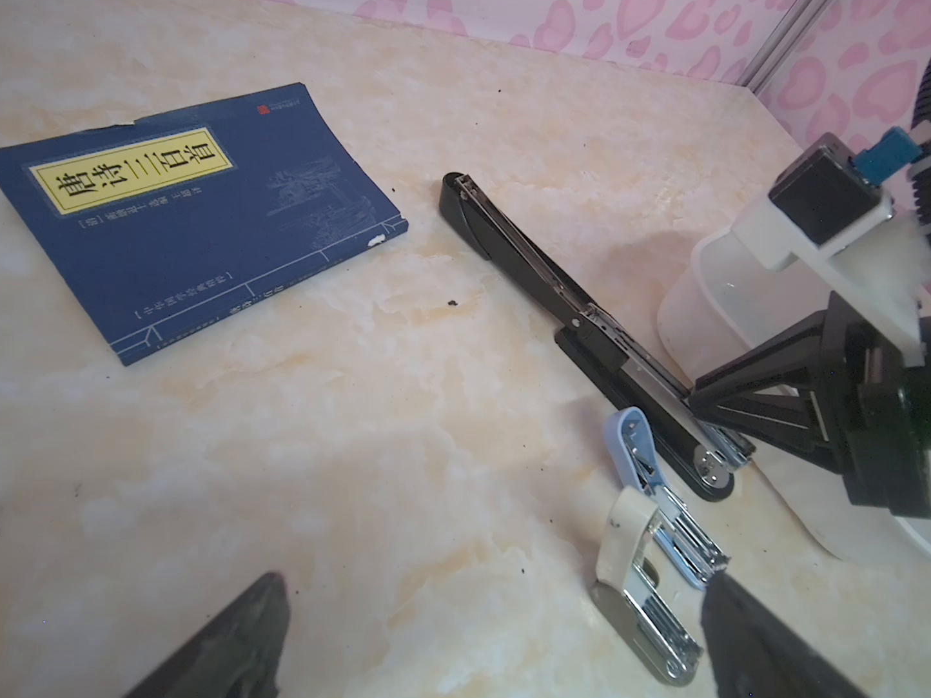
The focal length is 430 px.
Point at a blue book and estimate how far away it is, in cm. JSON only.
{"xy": [189, 220], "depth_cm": 25.3}
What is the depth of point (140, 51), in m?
0.325
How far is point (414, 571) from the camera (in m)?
0.213
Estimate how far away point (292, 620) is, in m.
0.189
